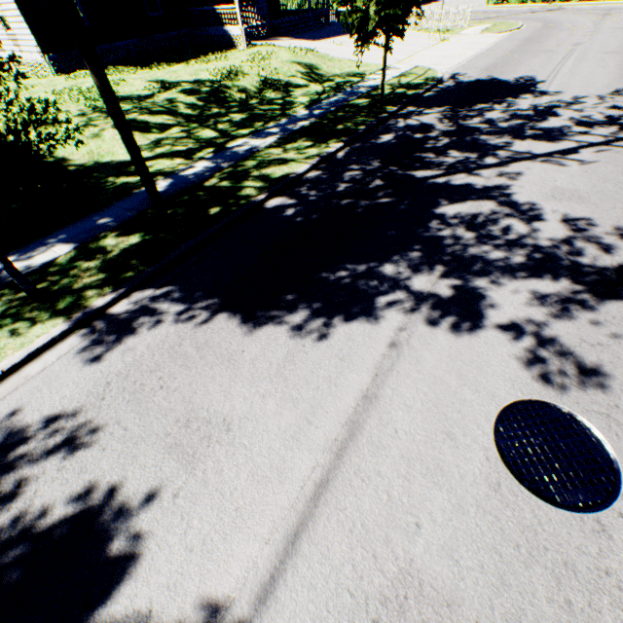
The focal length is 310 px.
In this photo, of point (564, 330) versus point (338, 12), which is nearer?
point (564, 330)

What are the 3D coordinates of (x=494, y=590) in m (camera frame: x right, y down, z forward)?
(1.53, 2.33, 2.60)

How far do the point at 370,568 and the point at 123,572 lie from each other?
88.7 inches

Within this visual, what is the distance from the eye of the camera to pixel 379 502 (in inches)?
122

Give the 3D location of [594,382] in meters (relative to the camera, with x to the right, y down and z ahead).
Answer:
(3.43, 0.86, 3.78)

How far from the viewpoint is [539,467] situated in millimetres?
3189

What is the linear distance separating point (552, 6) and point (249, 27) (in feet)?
96.2

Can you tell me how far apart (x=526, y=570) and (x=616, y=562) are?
0.77m

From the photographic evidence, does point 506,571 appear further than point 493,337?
No

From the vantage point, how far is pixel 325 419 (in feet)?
12.1

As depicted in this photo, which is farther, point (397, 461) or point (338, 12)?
point (338, 12)

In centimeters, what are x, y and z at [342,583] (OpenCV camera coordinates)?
(27, 236, 270)

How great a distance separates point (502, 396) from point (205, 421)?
3.59m

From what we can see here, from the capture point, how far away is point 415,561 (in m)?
2.77

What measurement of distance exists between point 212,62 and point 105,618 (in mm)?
21065

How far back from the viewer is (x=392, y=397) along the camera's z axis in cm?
382

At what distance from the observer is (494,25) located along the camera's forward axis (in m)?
23.1

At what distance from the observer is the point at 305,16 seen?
23188 millimetres

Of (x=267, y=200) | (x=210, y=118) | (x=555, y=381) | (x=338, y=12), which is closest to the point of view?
(x=555, y=381)

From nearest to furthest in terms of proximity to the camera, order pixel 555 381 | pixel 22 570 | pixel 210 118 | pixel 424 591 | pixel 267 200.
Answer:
pixel 424 591
pixel 22 570
pixel 555 381
pixel 267 200
pixel 210 118

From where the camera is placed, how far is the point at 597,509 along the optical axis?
9.57 feet

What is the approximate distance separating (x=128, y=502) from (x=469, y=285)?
538 cm

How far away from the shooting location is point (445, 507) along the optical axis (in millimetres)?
3021
